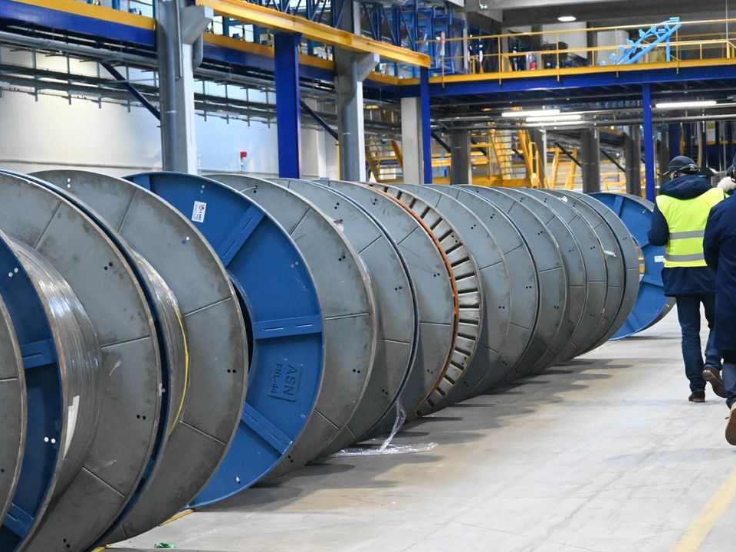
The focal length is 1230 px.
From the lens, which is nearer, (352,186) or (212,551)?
(212,551)

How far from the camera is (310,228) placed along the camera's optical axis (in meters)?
6.87

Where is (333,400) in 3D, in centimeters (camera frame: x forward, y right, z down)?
(684, -19, 69)

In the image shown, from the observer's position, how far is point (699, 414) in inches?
352

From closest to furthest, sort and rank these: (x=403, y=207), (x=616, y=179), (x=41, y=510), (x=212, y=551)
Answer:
(x=41, y=510) < (x=212, y=551) < (x=403, y=207) < (x=616, y=179)

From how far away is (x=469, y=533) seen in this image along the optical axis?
5.68 meters

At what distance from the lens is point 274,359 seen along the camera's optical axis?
6470 mm

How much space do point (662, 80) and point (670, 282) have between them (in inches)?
814

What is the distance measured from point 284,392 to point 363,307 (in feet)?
2.30

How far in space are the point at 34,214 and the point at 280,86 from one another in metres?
17.5

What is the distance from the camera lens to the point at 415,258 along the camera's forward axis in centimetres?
828

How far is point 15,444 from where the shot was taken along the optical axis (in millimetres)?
3903

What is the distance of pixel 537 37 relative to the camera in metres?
37.7

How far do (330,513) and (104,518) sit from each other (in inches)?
63.2

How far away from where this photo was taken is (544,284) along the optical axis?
10.5m

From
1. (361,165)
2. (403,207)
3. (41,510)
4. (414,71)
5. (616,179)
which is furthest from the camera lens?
(616,179)

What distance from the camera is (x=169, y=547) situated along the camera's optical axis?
5.60 meters

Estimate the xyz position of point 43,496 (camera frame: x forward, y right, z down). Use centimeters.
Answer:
(427, -114, 77)

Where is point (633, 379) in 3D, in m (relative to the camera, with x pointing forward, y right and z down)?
(11.16, 2.40, 0.94)

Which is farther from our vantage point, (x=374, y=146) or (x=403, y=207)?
(x=374, y=146)

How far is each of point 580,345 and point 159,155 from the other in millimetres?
12328

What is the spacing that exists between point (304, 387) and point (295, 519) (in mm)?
706

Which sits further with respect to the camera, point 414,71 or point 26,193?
point 414,71
